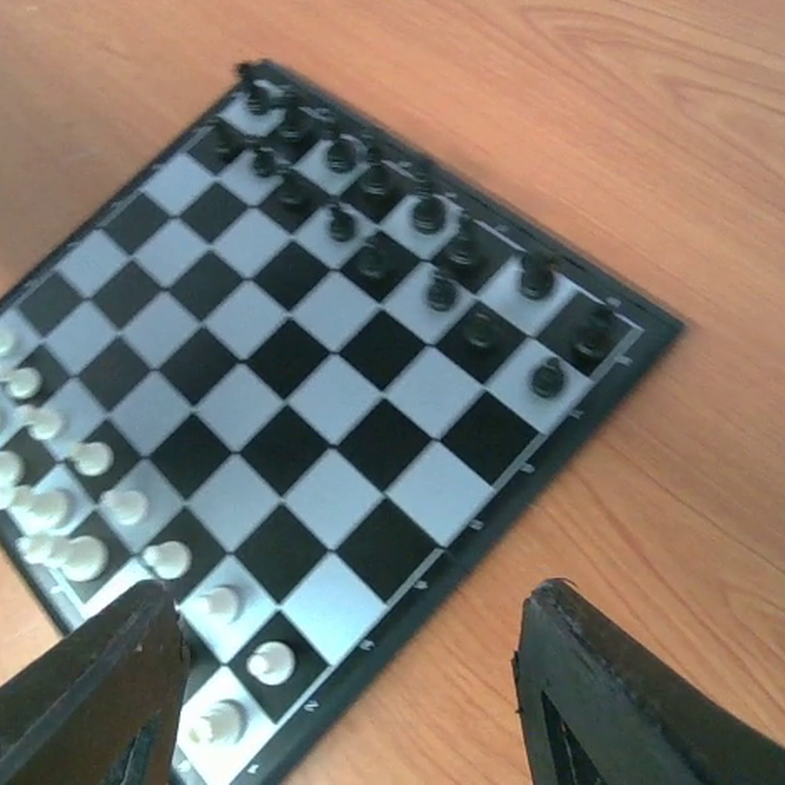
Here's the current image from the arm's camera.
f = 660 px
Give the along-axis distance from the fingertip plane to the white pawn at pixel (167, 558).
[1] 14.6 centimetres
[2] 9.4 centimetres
[1]

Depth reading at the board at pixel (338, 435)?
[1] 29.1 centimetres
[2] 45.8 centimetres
[1]

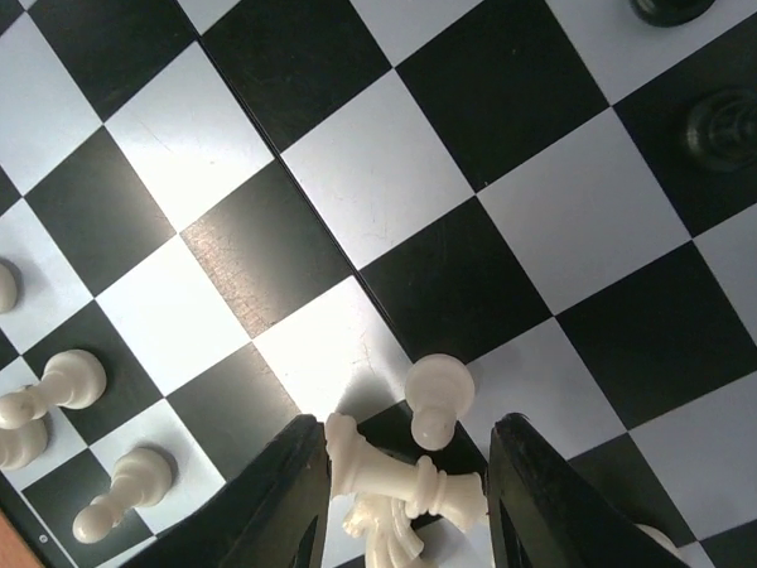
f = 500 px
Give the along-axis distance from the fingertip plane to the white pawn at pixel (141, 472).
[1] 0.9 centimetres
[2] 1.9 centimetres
[2]

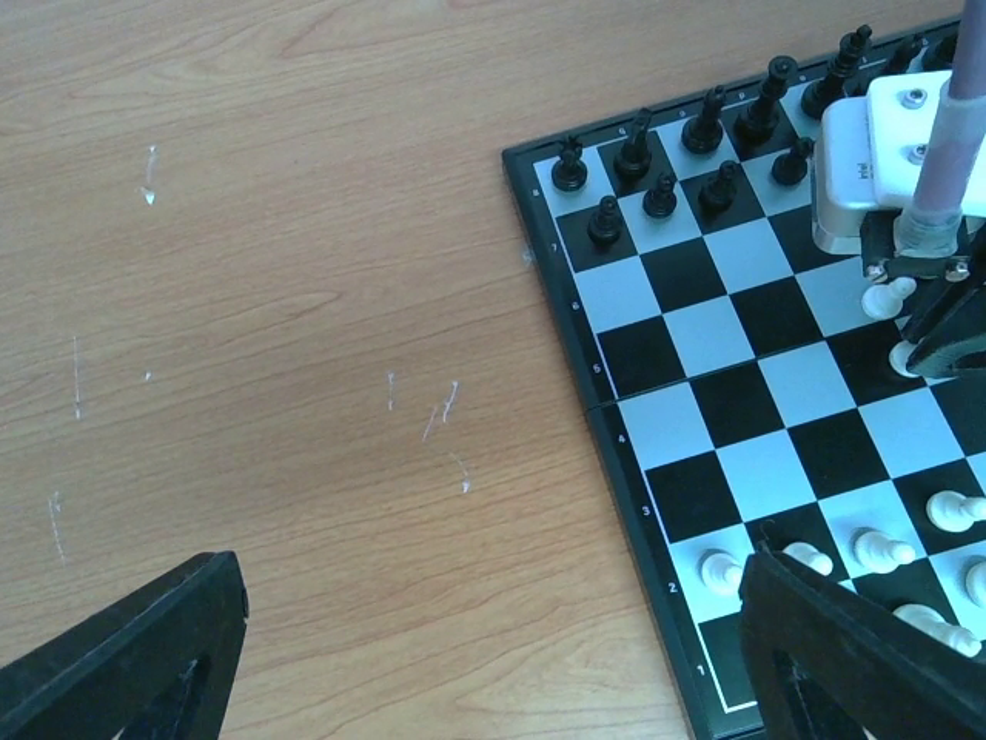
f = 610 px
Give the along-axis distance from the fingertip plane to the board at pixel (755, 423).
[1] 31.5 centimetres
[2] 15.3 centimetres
[2]

